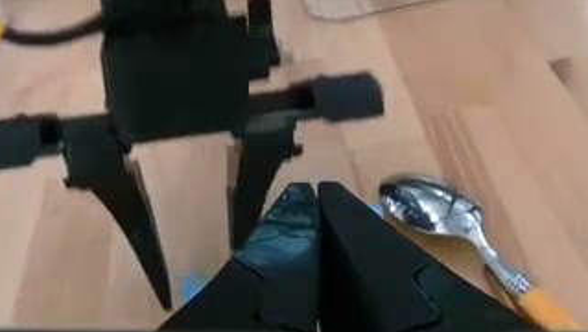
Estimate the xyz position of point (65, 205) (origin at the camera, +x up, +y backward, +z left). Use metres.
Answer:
(-0.024, -0.357, 0.139)

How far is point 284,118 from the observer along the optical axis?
0.859 ft

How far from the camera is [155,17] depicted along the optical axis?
0.678 feet

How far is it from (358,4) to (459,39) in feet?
0.295

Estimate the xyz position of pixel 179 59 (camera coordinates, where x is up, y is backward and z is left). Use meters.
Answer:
(0.038, -0.209, 0.041)

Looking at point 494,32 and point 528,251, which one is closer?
point 528,251

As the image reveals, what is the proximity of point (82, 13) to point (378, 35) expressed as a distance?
0.268 m

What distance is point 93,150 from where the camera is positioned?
24.7 cm

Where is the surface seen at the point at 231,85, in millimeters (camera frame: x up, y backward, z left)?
(29, -215, 23)

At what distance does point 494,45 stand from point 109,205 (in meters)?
0.290

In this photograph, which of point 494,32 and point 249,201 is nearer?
point 249,201

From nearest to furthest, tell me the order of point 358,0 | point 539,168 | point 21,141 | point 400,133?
point 21,141 < point 539,168 < point 400,133 < point 358,0

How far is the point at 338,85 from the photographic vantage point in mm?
263

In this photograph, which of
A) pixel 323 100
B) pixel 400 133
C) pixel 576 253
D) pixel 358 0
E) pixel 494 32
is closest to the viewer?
pixel 323 100

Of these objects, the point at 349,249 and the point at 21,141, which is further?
the point at 21,141

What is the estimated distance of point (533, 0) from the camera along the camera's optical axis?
45.0 cm

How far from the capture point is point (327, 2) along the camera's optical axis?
478 mm

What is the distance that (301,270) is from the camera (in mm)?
74

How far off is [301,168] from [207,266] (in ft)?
0.268

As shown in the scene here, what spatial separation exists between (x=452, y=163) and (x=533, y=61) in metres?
0.110

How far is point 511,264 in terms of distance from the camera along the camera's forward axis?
29.6cm

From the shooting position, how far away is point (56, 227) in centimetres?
34.4

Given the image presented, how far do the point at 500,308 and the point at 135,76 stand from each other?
169 millimetres
